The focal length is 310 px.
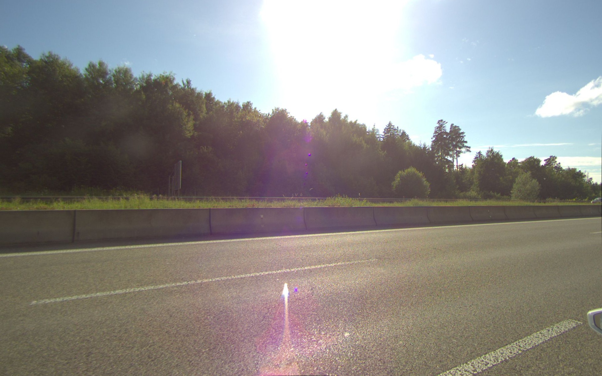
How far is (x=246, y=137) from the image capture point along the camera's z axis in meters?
50.3

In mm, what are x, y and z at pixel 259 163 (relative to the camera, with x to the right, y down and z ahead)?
(-6770, -4017, 47592)

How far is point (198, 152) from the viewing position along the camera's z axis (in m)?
42.0

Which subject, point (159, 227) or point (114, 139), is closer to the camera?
point (159, 227)

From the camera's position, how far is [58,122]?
38971 millimetres

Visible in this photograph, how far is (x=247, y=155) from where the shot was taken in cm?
5083

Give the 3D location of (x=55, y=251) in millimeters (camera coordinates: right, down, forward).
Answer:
(-5430, 1287, 6775)

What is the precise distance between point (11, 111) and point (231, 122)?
30.3 m

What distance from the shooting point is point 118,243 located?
7.92m

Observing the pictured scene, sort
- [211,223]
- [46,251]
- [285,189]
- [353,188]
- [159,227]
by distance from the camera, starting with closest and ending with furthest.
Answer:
[46,251] < [159,227] < [211,223] < [285,189] < [353,188]

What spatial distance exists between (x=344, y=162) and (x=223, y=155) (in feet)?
73.7

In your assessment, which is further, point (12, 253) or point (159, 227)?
point (159, 227)

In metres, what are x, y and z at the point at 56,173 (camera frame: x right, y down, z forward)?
(-25.66, -1.70, 32.13)

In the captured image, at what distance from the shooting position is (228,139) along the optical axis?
53639 millimetres

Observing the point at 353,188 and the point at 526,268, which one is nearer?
the point at 526,268

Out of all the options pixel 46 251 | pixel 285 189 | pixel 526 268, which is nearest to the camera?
pixel 526 268

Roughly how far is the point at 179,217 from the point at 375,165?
213 feet

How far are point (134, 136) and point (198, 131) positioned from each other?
8059mm

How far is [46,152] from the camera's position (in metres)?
34.6

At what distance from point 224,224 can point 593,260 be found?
964 centimetres

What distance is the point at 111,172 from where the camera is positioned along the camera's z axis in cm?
3436

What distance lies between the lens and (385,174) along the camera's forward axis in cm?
7121

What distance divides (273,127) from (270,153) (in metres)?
5.50
